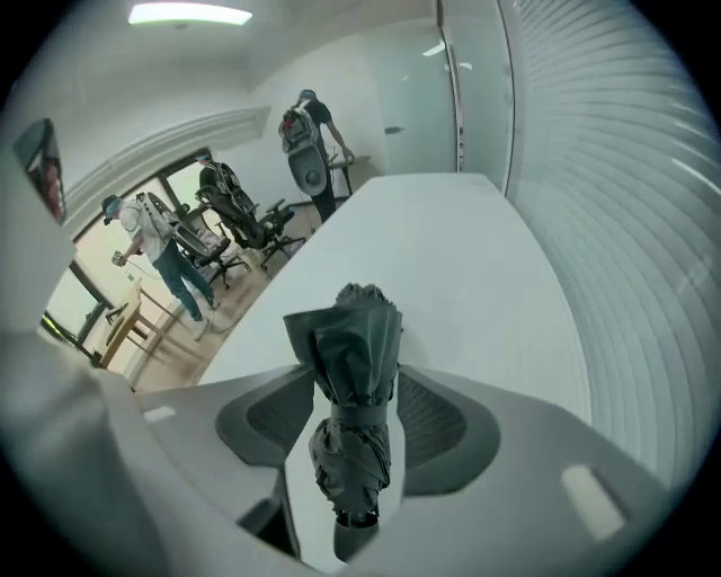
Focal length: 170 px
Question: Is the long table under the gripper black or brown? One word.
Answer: White

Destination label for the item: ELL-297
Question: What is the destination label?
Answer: ELL-297

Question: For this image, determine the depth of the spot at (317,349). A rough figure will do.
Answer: approx. 0.10 meters

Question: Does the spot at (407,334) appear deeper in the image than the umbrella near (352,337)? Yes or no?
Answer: yes

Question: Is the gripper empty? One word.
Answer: No

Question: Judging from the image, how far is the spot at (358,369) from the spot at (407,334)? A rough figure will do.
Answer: approx. 0.14 meters

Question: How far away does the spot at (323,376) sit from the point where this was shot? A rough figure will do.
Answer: approx. 0.10 meters

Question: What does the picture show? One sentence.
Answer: A gripper holds a folded dark umbrella over a long white table, while people wearing backpacks work in the background of a room with office chairs.

